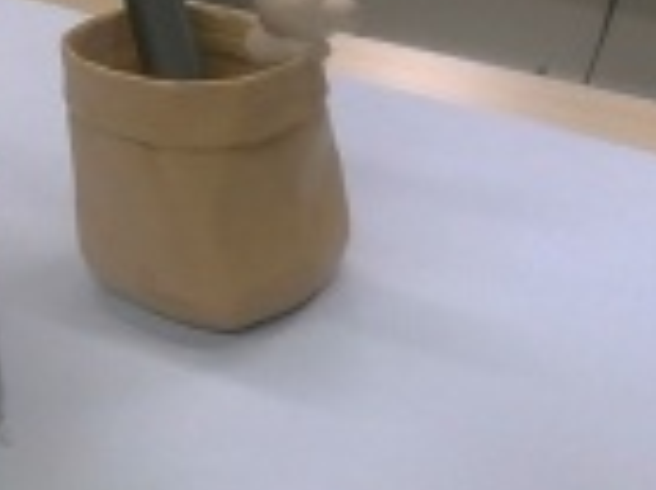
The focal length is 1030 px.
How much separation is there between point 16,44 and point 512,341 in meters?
0.32

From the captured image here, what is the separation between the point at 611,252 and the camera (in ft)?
1.12

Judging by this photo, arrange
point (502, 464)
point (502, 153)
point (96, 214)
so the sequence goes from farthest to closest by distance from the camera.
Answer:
point (502, 153), point (96, 214), point (502, 464)

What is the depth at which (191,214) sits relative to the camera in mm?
288

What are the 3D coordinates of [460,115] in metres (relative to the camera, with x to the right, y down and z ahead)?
(0.057, -0.056, 0.435)

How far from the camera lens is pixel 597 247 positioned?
0.34 m

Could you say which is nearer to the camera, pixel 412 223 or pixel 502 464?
pixel 502 464

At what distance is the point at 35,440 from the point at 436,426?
0.10 meters

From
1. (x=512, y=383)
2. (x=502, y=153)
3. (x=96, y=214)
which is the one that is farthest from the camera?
(x=502, y=153)

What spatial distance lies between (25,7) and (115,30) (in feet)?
0.83

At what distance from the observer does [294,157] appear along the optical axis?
295mm

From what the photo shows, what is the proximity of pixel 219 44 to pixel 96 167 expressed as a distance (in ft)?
0.20

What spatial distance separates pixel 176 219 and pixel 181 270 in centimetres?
1.6

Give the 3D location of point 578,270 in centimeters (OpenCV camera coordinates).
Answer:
(8.2, 0.8, 33.3)

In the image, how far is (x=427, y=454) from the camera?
262 mm

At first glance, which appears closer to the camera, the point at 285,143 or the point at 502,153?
the point at 285,143

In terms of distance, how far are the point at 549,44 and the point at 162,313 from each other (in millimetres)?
1377

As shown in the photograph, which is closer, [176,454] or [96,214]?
[176,454]

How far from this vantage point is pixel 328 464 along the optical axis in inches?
10.27

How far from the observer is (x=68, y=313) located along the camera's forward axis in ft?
1.04

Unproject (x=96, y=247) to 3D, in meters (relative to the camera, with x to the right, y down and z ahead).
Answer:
(-0.069, 0.000, 0.316)

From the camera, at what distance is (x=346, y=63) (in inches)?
21.37

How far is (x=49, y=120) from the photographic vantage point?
1.421 feet
